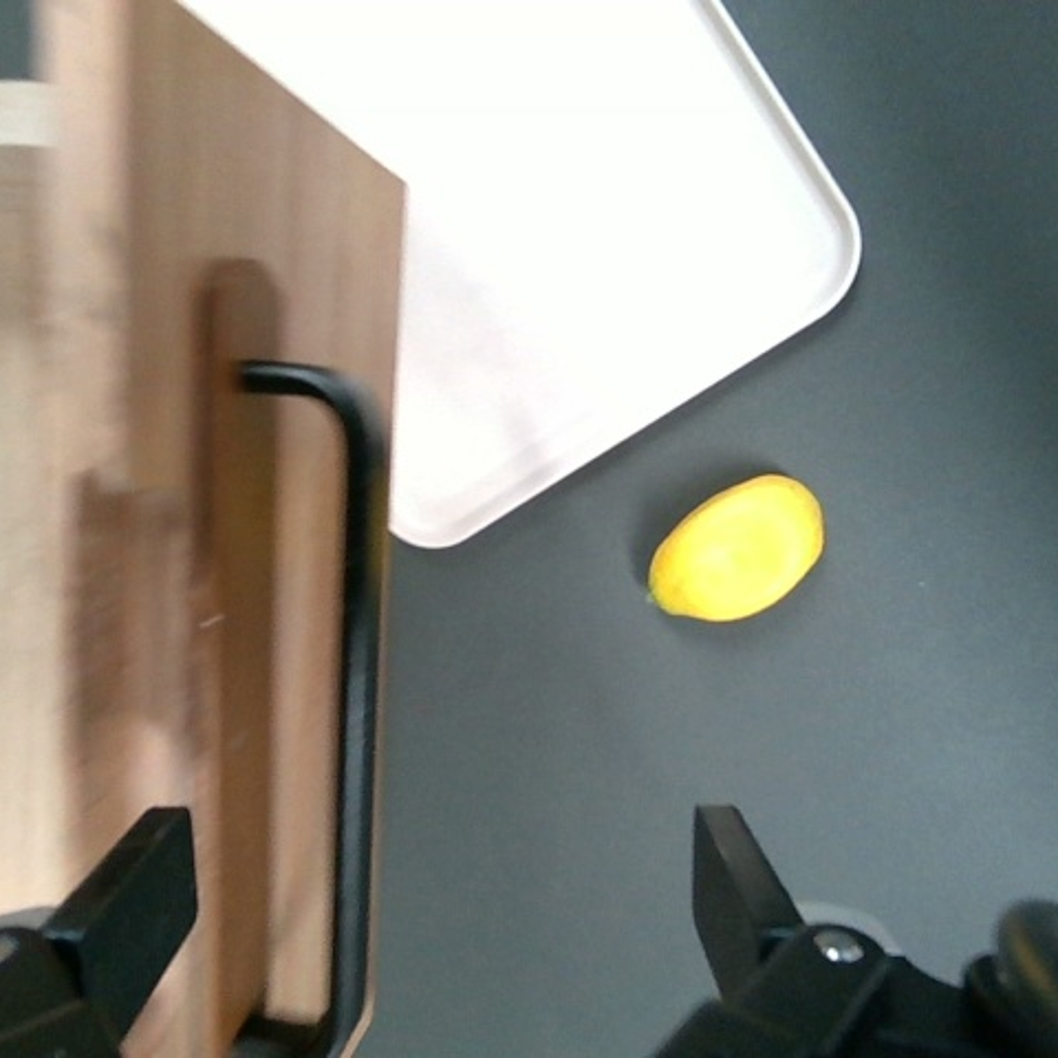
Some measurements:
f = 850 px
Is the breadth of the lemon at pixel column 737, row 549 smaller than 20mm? No.
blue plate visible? No.
